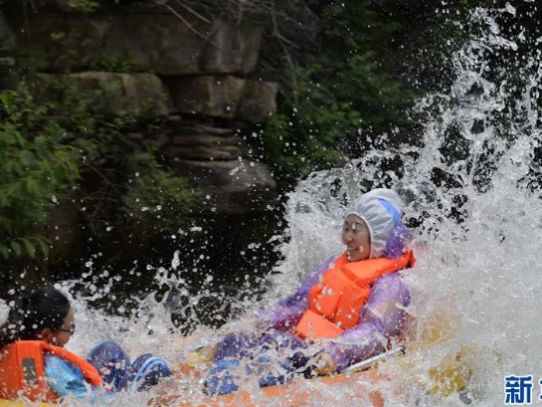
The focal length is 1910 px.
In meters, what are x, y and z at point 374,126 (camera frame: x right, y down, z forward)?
(0.84, -0.62, 15.47)

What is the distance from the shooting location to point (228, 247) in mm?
14165

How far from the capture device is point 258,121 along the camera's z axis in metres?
14.2

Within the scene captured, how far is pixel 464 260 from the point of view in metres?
8.47

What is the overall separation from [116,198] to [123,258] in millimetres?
647

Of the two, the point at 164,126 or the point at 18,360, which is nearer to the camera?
the point at 18,360

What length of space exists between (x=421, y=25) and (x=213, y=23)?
407 cm

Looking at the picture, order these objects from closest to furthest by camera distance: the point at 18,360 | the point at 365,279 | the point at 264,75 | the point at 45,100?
the point at 18,360 < the point at 365,279 < the point at 45,100 < the point at 264,75

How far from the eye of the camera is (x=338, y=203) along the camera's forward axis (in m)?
10.9

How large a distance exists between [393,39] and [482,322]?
8595 millimetres

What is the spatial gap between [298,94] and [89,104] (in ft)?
8.72

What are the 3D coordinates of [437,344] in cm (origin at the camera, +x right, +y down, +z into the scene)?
(70, 60, 809)

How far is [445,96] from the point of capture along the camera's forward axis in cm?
1593

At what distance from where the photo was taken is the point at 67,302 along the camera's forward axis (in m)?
6.93

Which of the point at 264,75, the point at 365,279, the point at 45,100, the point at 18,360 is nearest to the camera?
the point at 18,360

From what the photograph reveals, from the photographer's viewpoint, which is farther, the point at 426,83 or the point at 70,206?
the point at 426,83

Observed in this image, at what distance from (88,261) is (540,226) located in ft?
16.5

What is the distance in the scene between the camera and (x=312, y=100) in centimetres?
1502

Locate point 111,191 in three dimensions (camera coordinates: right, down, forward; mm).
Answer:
(-1085, -81, 13012)

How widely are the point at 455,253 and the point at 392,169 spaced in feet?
26.3

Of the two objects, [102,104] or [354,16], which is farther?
[354,16]

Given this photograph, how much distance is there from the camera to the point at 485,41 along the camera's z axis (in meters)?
17.7

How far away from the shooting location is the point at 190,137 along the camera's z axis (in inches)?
533
